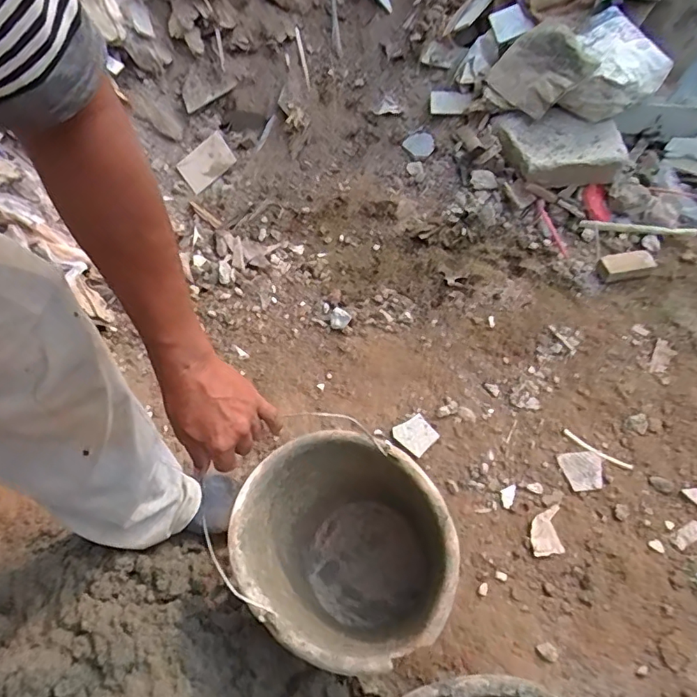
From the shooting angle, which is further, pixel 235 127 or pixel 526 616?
pixel 235 127

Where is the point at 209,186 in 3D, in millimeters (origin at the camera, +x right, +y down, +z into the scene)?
(-348, -407, 1279)

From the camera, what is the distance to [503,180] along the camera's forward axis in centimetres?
118.9

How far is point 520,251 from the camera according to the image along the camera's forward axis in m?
1.15

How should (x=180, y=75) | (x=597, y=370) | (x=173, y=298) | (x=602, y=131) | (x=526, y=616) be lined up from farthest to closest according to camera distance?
(x=180, y=75), (x=602, y=131), (x=597, y=370), (x=526, y=616), (x=173, y=298)

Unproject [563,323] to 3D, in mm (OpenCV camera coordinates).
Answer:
(452, -53, 1071)

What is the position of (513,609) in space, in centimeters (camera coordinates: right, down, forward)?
(24.1, 38.2, 74.7)

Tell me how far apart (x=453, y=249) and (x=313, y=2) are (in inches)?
28.99

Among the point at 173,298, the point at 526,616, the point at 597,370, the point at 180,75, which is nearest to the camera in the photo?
the point at 173,298

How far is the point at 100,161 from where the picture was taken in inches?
14.35

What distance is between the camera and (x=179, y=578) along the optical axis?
2.382ft

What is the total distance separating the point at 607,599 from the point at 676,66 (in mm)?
1191

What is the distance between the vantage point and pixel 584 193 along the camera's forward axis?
1.14 meters

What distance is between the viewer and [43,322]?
0.44 metres

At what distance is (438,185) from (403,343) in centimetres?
42.2

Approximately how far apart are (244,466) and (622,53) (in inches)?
46.27

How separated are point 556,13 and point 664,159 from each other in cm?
42.4

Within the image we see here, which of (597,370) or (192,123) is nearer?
(597,370)

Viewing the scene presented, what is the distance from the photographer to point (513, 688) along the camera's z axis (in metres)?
0.52

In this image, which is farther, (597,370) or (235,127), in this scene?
(235,127)

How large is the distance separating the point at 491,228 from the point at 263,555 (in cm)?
87.1

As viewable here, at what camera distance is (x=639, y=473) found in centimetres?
90.1

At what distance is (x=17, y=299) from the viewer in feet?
1.39
